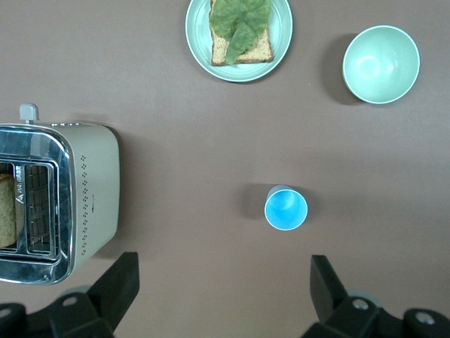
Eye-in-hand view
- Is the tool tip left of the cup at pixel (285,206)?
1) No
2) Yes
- 2)
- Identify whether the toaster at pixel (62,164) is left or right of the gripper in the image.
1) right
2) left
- 2)
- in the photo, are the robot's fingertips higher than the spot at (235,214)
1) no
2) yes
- 1)
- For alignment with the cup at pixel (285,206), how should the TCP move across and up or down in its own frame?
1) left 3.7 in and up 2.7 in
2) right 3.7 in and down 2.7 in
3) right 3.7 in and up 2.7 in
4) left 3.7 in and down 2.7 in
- 2)
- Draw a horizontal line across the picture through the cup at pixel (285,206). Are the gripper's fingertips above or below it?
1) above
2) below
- 2)
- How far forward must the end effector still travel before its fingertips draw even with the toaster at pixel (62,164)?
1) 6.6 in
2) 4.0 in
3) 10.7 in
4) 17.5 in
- 3)
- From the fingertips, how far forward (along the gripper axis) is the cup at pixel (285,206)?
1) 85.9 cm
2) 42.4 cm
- 2)
